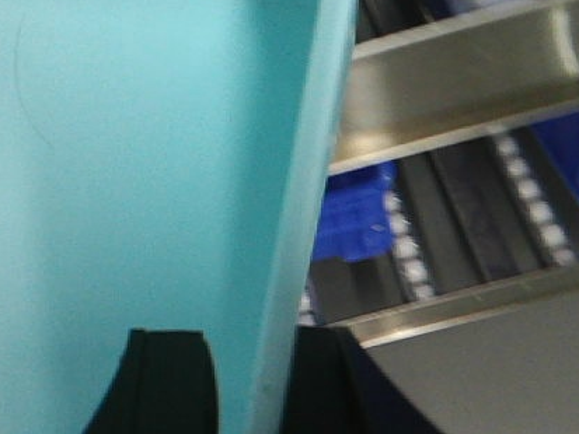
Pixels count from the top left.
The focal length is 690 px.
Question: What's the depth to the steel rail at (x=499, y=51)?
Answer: Roughly 385 mm.

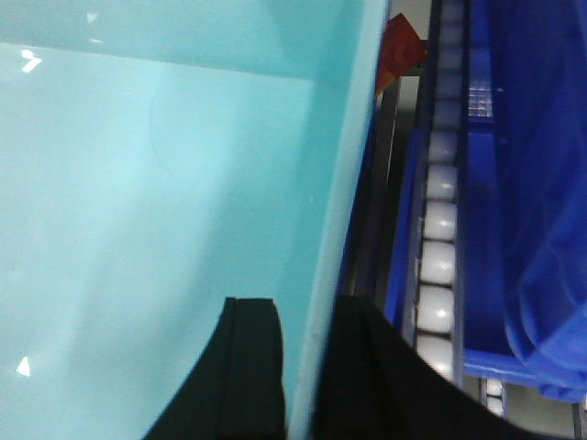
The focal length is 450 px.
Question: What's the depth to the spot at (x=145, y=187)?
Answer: Roughly 207 mm.

